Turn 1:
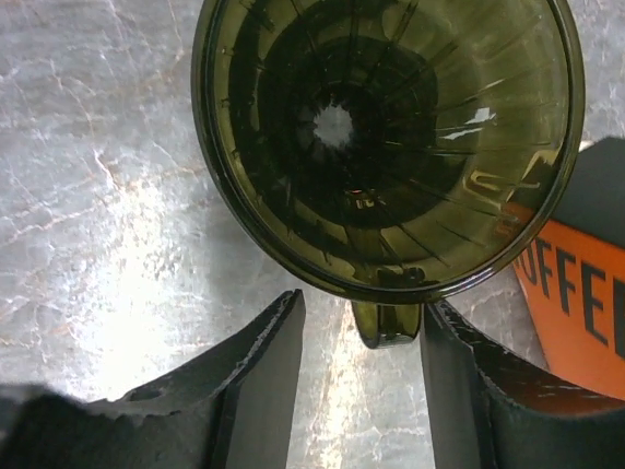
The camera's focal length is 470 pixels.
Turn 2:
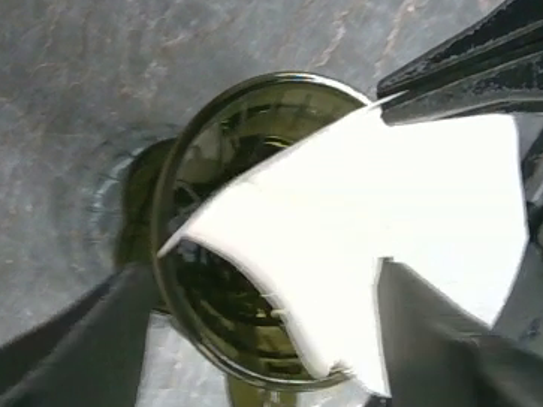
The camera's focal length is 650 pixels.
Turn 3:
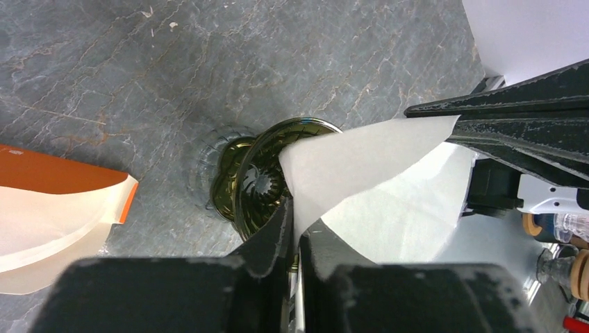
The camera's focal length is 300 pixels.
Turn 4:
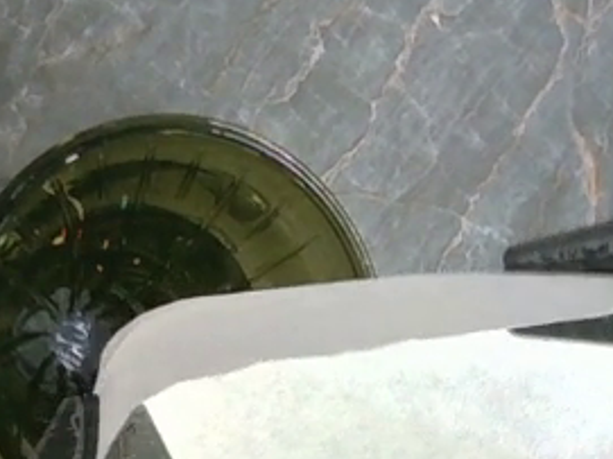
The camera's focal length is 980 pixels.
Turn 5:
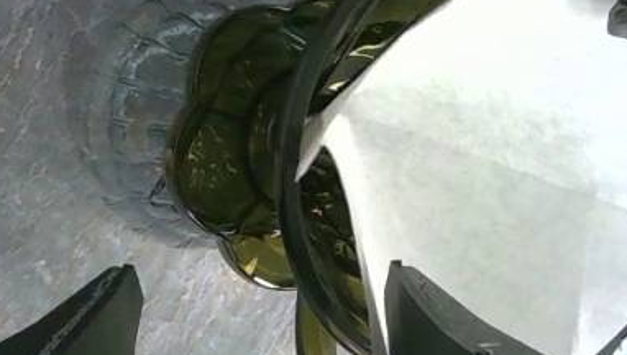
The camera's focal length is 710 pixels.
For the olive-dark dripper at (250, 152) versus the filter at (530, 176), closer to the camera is the filter.
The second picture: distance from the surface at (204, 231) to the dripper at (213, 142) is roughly two inches
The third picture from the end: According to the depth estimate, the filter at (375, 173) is five inches from the camera.
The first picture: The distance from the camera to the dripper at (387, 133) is eight inches.
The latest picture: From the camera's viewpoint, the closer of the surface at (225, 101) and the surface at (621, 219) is the surface at (621, 219).
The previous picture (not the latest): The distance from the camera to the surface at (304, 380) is six inches.
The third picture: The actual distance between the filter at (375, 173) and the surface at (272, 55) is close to twelve inches.
